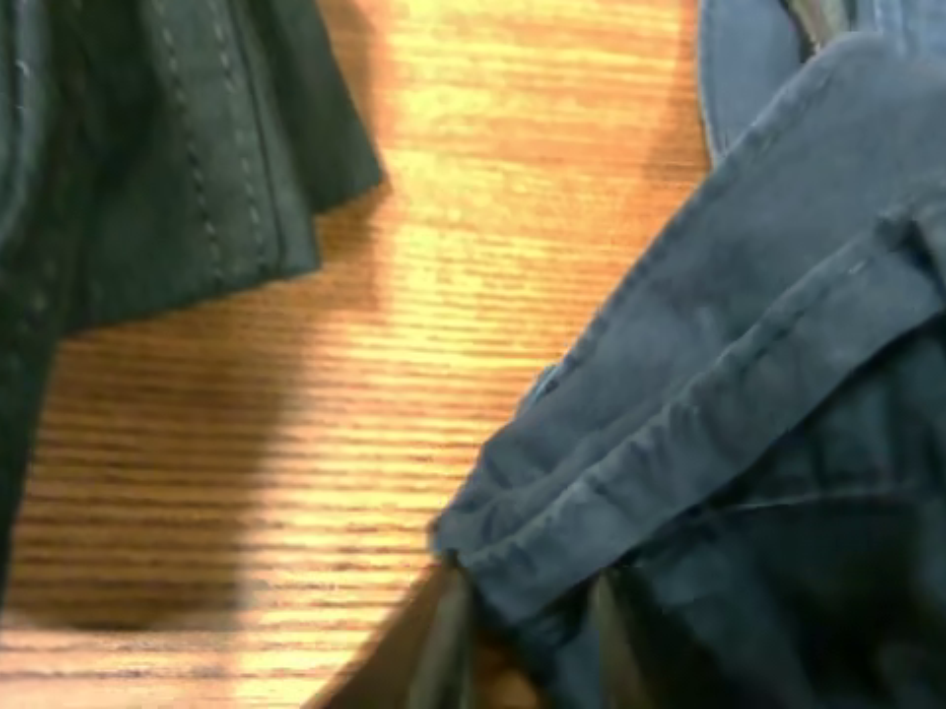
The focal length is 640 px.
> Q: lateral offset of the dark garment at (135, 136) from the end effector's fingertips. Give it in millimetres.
left 47mm
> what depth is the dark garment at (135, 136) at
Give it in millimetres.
76mm
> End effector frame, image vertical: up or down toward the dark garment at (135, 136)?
up
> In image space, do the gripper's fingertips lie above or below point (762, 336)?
below
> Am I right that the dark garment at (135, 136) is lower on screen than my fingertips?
no
